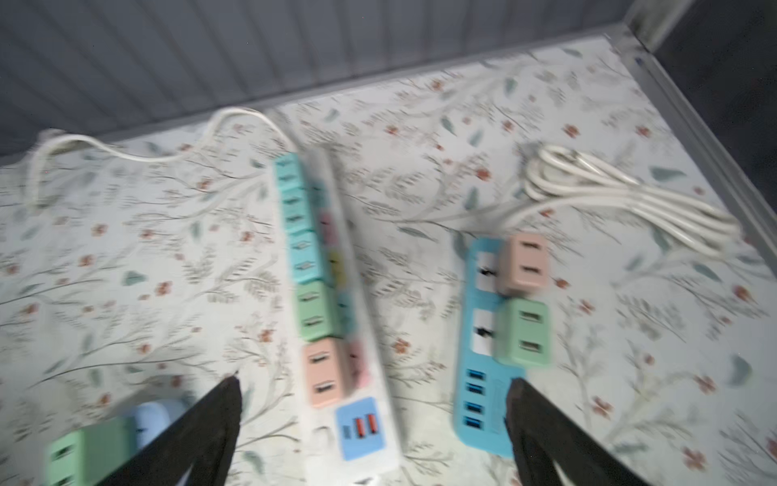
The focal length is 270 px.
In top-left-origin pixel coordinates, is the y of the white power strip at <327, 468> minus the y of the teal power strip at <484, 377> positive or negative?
positive
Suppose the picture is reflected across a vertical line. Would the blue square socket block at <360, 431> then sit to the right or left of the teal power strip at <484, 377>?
right
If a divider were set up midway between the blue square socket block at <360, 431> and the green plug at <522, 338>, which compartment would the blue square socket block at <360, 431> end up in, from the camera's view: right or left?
left
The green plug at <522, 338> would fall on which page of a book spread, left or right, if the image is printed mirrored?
left
